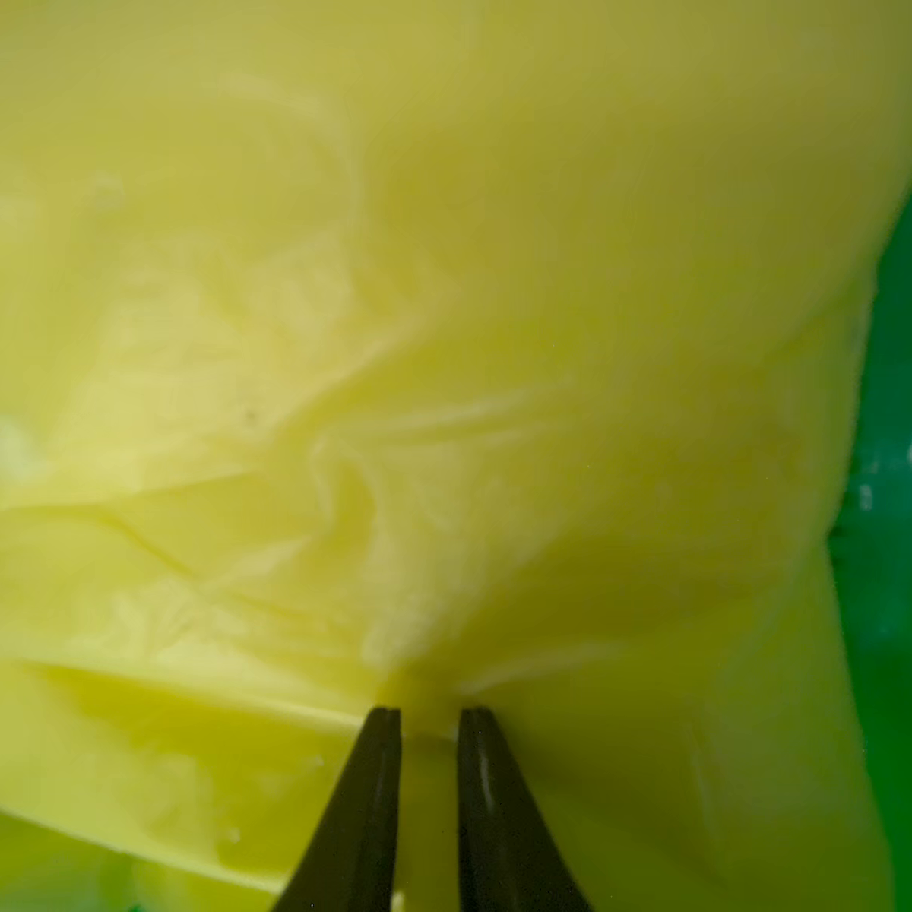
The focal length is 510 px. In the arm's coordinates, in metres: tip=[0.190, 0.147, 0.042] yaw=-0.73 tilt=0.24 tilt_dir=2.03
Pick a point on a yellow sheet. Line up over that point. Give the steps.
Yellow sheet: at (150, 444)
Spot straight below the gripper: (431, 744)
Offset right in the picture ≈ -0.046 m
Offset up in the picture ≈ 0.053 m
Picture right, in the arm's axes = (cos(yaw), sin(yaw)) = (cos(-0.73), sin(-0.73)) = (0.745, -0.667)
Picture up, in the arm's axes = (-sin(yaw), cos(yaw)) = (0.667, 0.745)
Move = offset right · picture right + offset up · picture up = -0.046 · (0.745, -0.667) + 0.053 · (0.667, 0.745) = (0.001, 0.070) m
New position = tip + move = (0.190, 0.147) + (0.001, 0.070) = (0.191, 0.217) m
Length of the move = √(0.001² + 0.070²) = 0.070 m
Lined up to begin with (within 0.02 m)? 0.070 ≥ 0.02, so no
